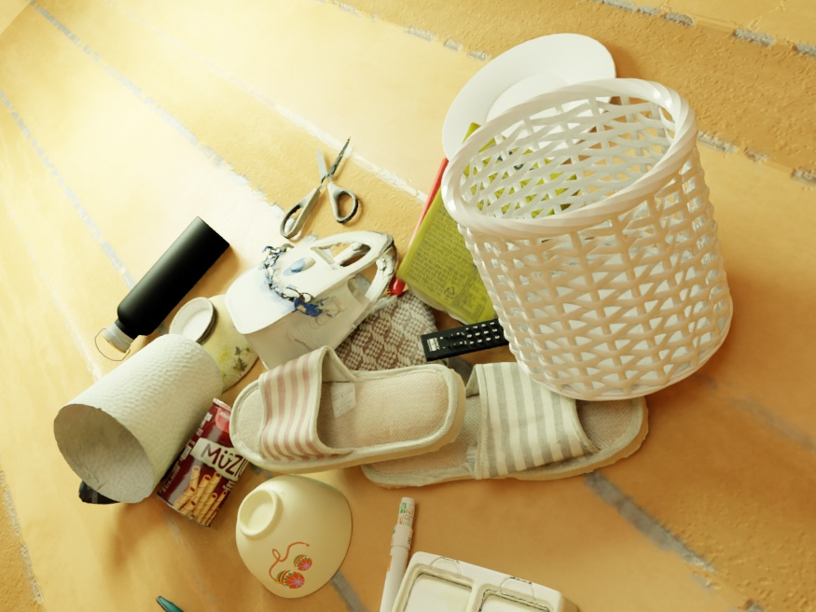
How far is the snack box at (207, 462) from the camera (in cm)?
93.0
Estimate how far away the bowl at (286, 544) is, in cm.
82.5
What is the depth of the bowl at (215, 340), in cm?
106.5
